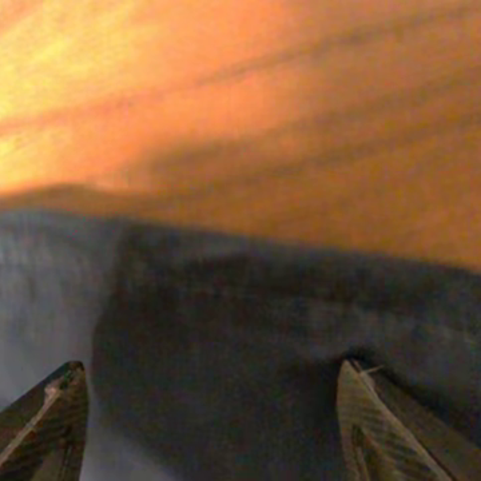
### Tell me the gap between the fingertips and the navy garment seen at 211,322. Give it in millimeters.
19mm

